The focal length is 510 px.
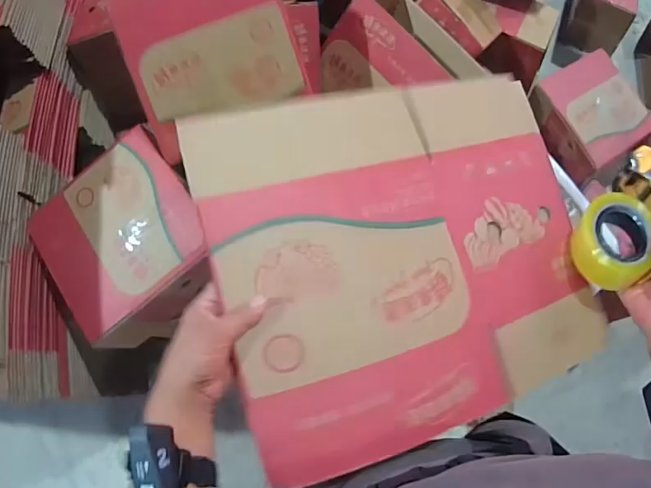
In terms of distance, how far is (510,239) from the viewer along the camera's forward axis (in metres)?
0.548

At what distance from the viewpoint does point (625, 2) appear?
1229 mm

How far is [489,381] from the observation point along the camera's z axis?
0.492m

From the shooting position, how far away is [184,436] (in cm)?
39.8

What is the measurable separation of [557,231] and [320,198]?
0.983 ft

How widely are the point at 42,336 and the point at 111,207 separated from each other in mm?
310

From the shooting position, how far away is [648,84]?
4.544 feet

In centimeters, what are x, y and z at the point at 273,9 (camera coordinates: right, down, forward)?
(-7.6, -35.5, 70.8)

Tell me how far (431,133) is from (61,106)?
818 mm

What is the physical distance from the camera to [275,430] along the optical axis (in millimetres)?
429

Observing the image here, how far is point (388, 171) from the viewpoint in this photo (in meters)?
0.525

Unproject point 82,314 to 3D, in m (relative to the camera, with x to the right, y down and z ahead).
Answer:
(-0.398, 0.129, 0.772)

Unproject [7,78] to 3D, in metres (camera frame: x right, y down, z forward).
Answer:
(-0.625, -0.307, 0.816)

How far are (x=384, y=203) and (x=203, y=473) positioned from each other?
311 millimetres

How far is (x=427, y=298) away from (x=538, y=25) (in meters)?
1.027

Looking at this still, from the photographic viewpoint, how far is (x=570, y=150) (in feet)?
4.059

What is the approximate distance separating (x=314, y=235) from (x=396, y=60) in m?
0.510

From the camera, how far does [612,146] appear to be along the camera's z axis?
1.184 meters
